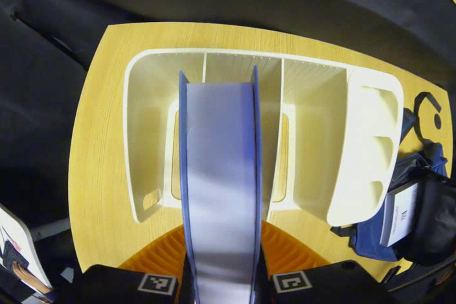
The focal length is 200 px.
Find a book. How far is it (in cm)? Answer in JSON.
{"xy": [221, 191], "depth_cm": 10.5}
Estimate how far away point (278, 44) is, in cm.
38.1
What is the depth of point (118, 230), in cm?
30.8
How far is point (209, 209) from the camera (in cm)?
10.4
